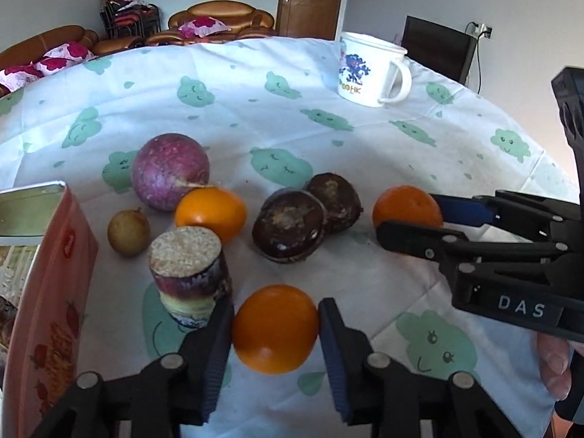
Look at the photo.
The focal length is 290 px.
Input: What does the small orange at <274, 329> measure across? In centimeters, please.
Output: 3.2 centimeters
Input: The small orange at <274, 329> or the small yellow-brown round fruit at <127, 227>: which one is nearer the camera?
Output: the small orange
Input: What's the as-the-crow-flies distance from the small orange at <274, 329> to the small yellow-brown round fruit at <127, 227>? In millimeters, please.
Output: 99 millimeters
